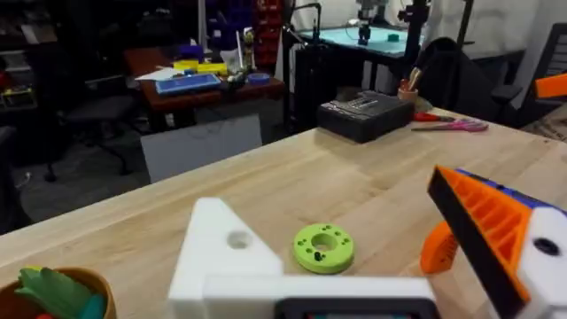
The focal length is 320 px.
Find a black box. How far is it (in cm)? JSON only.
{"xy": [361, 119], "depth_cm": 79.0}
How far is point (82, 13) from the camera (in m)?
2.902
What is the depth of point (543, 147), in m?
0.770
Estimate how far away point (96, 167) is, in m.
2.563
